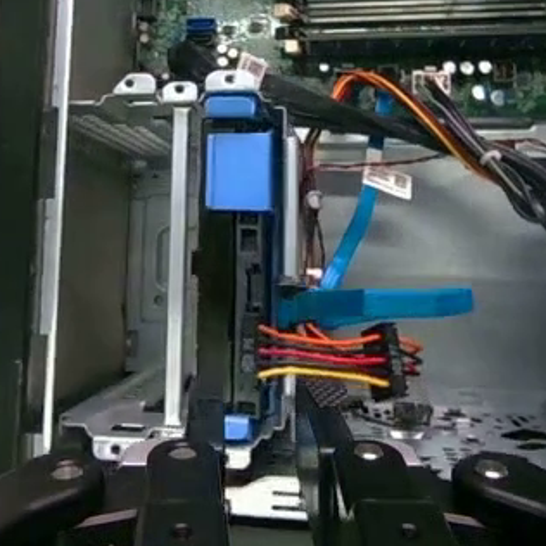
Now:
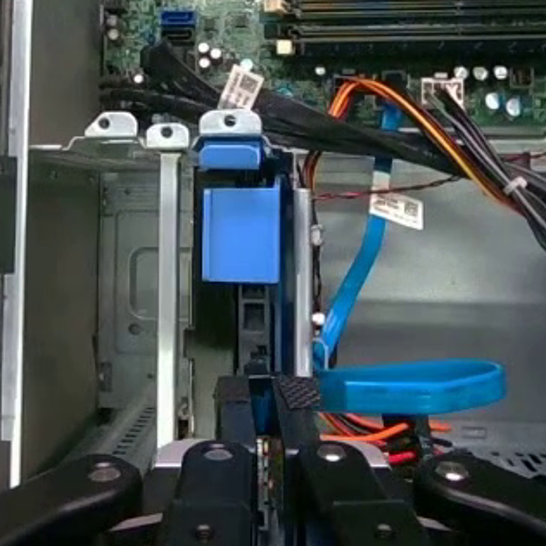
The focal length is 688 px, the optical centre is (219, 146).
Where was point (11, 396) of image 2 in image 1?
[49, 298]
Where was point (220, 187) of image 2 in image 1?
[222, 133]
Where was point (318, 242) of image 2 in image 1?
[316, 206]
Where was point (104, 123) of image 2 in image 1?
[129, 83]
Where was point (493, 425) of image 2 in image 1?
[488, 392]
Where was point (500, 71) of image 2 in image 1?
[484, 66]
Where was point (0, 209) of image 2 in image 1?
[45, 148]
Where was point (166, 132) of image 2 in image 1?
[179, 88]
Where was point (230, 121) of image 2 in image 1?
[230, 80]
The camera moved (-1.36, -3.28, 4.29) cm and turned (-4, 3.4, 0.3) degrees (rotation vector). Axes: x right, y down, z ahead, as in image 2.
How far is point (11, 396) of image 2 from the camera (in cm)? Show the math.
Same point in image 1: (49, 298)
Lens distortion: small
Corrected for the turn = (49, 298) rotated by (4, -3.4, -0.3) degrees = (8, 251)
Disparity in y = 251 - 396 = -145 px
Pixels from centre = 251 - 146 = 105 px
Depth = (focal length × move down - pixels from centre × move ahead) / disparity = (688 × (-3.28) - 105 × 4.29) / (-145) = (-2256.64 - 450.45) / (-145) = -2707.09 / (-145) = 18.7 cm
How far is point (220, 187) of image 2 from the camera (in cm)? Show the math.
Same point in image 1: (222, 133)
Lens distortion: small
Corrected for the turn = (222, 133) rotated by (4, -3.4, -0.3) degrees = (181, 85)
Disparity in y = 85 - 187 = -102 px
Pixels from centre = 85 - 146 = -61 px
Depth = (focal length × move down - pixels from centre × move ahead) / disparity = (688 × (-3.28) - (-61) × 4.29) / (-102) = (-2256.64 - (-261.69)) / (-102) = -1994.95 / (-102) = 19.6 cm
